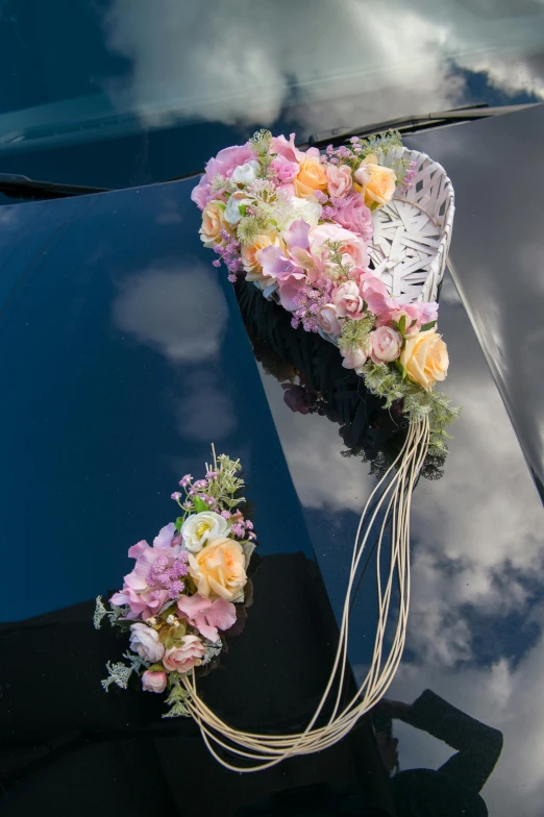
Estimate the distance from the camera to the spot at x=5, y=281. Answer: Somewhere near 115.5 cm.
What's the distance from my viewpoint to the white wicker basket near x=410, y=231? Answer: I'd say 110.4 cm.
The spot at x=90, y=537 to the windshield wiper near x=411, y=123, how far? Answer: 66.3 cm or so.
